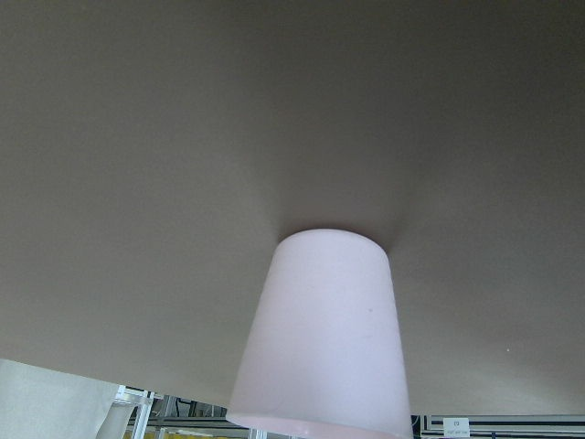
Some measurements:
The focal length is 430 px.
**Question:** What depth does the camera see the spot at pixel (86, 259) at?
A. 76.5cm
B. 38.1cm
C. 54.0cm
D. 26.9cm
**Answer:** D. 26.9cm

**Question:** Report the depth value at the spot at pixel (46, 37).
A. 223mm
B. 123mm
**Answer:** B. 123mm

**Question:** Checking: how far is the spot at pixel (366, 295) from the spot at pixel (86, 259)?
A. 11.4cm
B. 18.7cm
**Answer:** B. 18.7cm

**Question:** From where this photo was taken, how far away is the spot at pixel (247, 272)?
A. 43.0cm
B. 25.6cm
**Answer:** B. 25.6cm

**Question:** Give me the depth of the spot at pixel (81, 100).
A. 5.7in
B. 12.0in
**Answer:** A. 5.7in

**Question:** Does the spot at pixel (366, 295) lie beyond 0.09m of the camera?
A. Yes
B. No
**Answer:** A. Yes

